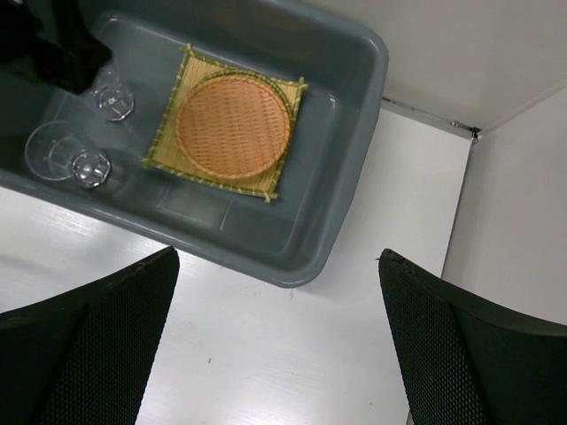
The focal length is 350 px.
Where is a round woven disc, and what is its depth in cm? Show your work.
Position in the image: (233, 119)
Endpoints: (176, 127), (290, 127)
Size in pixels = 290 - 176 = 114 px
True size ~ 17.6 cm
Depth = focal length * true size / size in pixels = 350 * 17.6 / 114 = 54.0 cm
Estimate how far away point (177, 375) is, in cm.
51.8
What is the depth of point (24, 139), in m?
0.519
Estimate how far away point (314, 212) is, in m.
0.519
